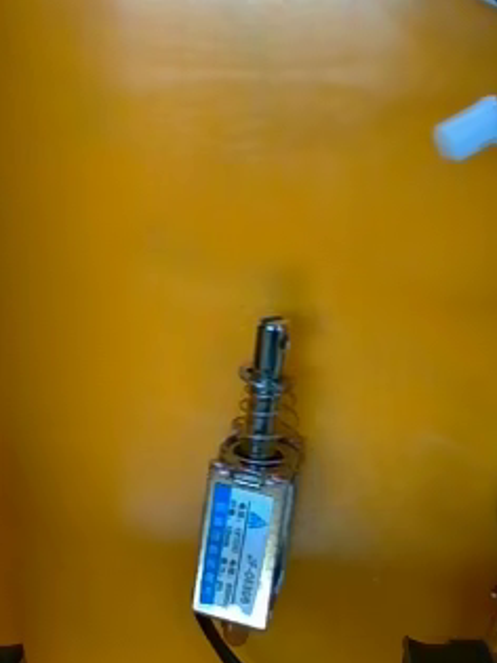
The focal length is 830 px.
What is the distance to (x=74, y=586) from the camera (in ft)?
0.550

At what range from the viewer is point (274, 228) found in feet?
0.442

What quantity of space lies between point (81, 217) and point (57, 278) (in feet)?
0.041

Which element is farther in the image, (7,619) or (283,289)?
(7,619)

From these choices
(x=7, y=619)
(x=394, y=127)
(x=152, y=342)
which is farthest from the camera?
(x=7, y=619)

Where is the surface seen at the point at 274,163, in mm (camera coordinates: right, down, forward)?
(4, -27, 131)

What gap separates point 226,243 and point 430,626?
79mm

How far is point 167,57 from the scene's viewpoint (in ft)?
0.423

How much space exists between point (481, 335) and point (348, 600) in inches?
2.22

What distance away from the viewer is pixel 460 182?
0.414ft

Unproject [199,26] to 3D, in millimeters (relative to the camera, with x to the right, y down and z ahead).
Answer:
(-8, -48, 126)

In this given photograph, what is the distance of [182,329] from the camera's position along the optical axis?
144 mm

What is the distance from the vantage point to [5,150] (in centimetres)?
13.9

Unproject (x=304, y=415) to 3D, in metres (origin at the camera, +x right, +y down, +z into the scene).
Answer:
(0.010, 0.014, 0.145)

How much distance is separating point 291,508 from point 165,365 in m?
0.033

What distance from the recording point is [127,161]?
0.136m

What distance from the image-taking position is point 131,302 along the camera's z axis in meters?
0.144

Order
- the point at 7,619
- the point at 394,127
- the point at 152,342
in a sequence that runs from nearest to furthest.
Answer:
the point at 394,127
the point at 152,342
the point at 7,619

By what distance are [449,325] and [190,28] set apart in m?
0.062

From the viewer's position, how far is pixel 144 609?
0.545 ft

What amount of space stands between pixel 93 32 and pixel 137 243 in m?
0.035

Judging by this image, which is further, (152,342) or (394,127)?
(152,342)
